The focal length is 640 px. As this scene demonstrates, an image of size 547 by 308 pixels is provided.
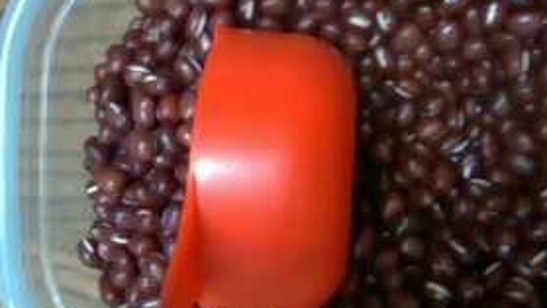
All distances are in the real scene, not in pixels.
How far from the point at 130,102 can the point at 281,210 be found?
50 millimetres

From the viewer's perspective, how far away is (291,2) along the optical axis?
0.481 ft

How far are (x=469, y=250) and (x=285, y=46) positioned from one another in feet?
0.198

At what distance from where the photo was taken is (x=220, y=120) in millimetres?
118

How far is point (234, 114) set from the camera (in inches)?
4.67

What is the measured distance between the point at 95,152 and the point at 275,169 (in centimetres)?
5.3

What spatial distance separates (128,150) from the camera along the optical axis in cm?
14.5

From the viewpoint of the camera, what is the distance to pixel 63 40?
17.5 cm

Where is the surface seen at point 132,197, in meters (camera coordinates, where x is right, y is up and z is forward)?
(-0.033, -0.010, 0.145)

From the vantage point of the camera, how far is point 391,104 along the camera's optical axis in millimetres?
147

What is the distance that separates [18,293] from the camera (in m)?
0.138

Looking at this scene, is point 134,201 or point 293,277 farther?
point 134,201

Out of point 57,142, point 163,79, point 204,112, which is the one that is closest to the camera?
point 204,112

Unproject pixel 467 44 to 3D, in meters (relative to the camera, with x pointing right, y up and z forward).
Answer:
(0.042, 0.024, 0.145)

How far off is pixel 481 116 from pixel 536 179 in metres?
0.017

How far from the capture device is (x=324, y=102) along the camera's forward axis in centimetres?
12.4

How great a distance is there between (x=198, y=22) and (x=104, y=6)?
4.0 cm

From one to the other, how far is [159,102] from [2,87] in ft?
0.116

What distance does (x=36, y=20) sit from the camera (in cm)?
13.4

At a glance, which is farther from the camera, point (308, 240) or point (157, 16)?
point (157, 16)

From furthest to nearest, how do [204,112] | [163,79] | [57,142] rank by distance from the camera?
[57,142] → [163,79] → [204,112]

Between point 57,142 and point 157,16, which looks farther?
point 57,142

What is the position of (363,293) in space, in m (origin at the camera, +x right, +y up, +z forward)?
(0.019, -0.030, 0.146)
